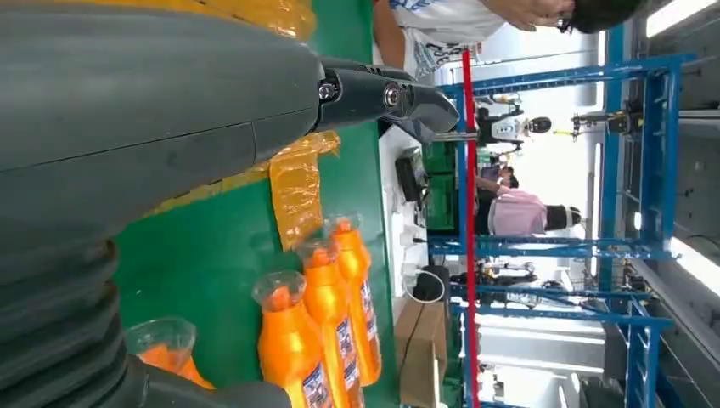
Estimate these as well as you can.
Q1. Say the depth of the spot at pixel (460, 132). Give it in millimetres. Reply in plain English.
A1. Relative to the camera, the spot at pixel (460, 132) sits at a depth of 2366 millimetres.

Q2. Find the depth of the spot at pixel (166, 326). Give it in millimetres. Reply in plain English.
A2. The spot at pixel (166, 326) is at a depth of 294 millimetres.

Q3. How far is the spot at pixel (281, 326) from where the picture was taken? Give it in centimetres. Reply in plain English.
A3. Measured from the camera, the spot at pixel (281, 326) is 41.9 centimetres away.

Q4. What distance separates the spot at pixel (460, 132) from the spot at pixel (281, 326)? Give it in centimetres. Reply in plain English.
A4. A string stretched from the spot at pixel (460, 132) to the spot at pixel (281, 326) would measure 216.4 centimetres.

